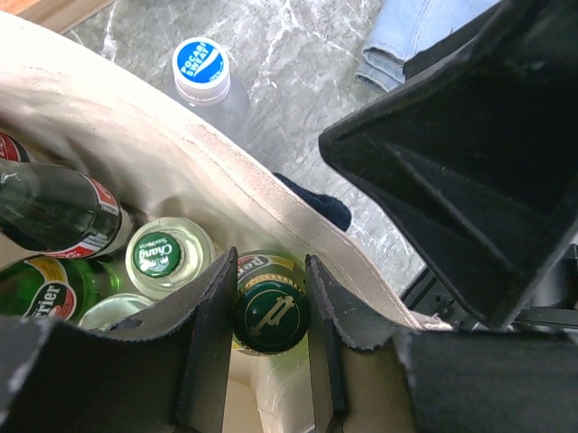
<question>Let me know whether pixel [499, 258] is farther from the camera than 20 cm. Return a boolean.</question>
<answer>False</answer>
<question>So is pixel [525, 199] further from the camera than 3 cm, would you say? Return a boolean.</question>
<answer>True</answer>
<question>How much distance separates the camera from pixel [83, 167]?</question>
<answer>It's 27.9 cm away.</answer>
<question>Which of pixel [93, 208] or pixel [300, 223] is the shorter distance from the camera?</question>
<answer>Pixel [300, 223] is in front.</answer>
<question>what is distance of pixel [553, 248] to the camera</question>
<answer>Approximately 6.2 cm.</answer>
